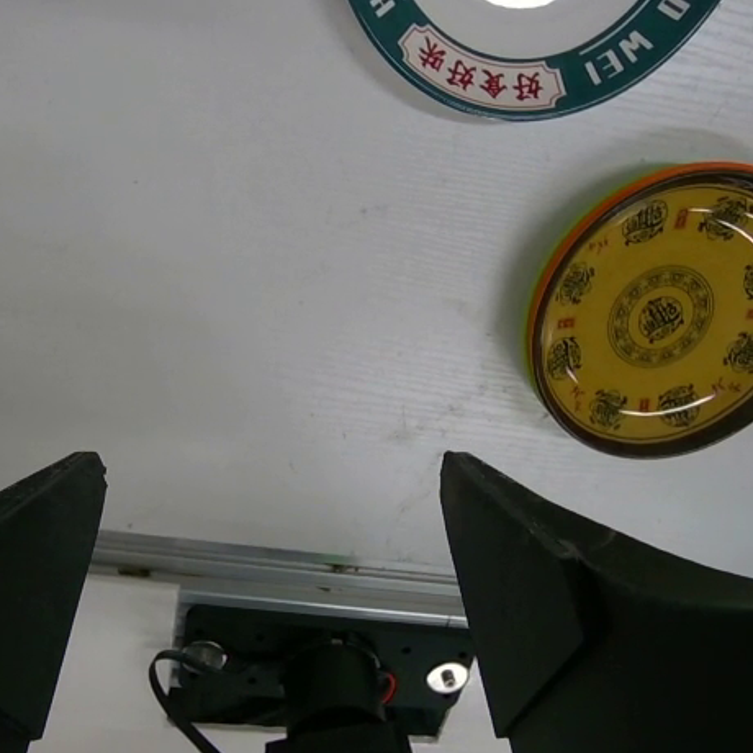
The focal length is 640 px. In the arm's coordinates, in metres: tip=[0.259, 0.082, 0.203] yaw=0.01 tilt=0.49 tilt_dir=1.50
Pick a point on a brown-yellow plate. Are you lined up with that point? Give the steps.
Brown-yellow plate: pixel (671, 320)
Spot straight below the gripper: (266, 280)
Error right in the picture ≈ 0.208 m
Error up in the picture ≈ -0.021 m
Picture right, in the arm's axes = (cos(yaw), sin(yaw)) = (cos(0.01), sin(0.01)) = (1.000, 0.010)
Picture up, in the arm's axes = (-sin(yaw), cos(yaw)) = (-0.010, 1.000)
Move = error right × picture right + error up × picture up = 0.208 × (1.000, 0.010) + (-0.021) × (-0.010, 1.000) = (0.208, -0.019) m
New position = tip + move = (0.259, 0.082) + (0.208, -0.019) = (0.467, 0.063) m
Length of the move = √(0.208² + (-0.019)²) = 0.209 m
Lined up (within 0.02 m)? 0.209 ≥ 0.02, so no
